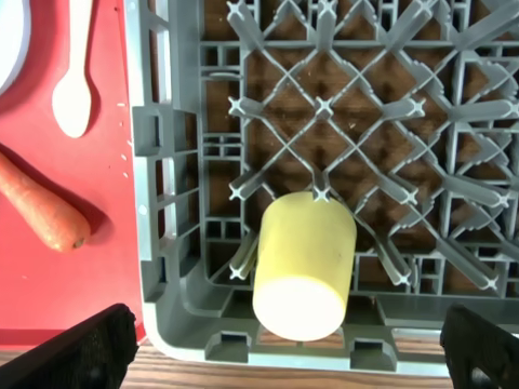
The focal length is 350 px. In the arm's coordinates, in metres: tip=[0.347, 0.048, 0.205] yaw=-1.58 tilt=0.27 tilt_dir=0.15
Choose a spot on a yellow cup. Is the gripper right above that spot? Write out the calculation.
Yellow cup: at (306, 249)
Where the gripper would land: (297, 212)
Gap right in the image: about 0.006 m
Gap up in the image: about -0.018 m
Image right, in the arm's axes = (cos(yaw), sin(yaw)) = (cos(-1.58), sin(-1.58)) = (-0.009, -1.000)
Image up, in the arm's axes = (-sin(yaw), cos(yaw)) = (1.000, -0.009)
Move = gap right * image right + gap up * image up = 0.006 * (-0.009, -1.000) + (-0.018) * (1.000, -0.009) = (-0.018, -0.006) m
New position = tip + move = (0.347, 0.048) + (-0.018, -0.006) = (0.329, 0.042) m
Distance to move = sqrt((-0.018)^2 + (-0.006)^2) = 0.019 m
Lined up (within 0.02 m)? 0.019 < 0.02, so yes
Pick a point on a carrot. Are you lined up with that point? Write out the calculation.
Carrot: at (56, 220)
Where the gripper would land: (297, 212)
Gap right in the image: about -0.207 m
Gap up in the image: about -0.022 m
Image right, in the arm's axes = (cos(yaw), sin(yaw)) = (cos(-1.58), sin(-1.58)) = (-0.009, -1.000)
Image up, in the arm's axes = (-sin(yaw), cos(yaw)) = (1.000, -0.009)
Move = gap right * image right + gap up * image up = -0.207 * (-0.009, -1.000) + (-0.022) * (1.000, -0.009) = (-0.020, 0.207) m
New position = tip + move = (0.347, 0.048) + (-0.020, 0.207) = (0.327, 0.255) m
Distance to move = sqrt((-0.020)^2 + 0.207^2) = 0.208 m
Lined up (within 0.02 m)? 0.208 >= 0.02, so no
